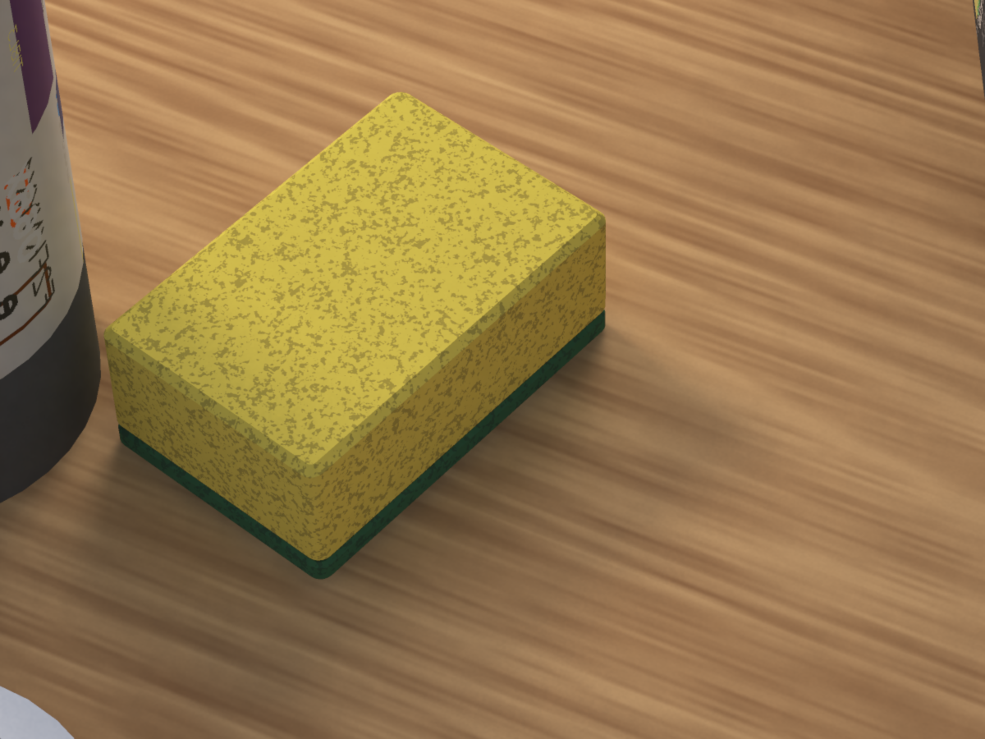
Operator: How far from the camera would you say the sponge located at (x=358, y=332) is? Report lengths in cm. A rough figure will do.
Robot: 82 centimeters
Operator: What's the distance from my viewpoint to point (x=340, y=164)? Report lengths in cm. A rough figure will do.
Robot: 85 centimeters
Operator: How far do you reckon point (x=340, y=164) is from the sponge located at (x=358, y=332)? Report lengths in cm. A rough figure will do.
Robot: 5 centimeters
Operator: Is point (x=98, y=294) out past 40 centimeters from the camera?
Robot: Yes
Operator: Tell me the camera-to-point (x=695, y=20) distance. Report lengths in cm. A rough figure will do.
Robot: 93 centimeters
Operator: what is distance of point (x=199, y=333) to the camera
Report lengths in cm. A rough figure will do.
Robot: 82 centimeters
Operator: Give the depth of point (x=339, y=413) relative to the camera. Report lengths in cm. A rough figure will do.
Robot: 80 centimeters
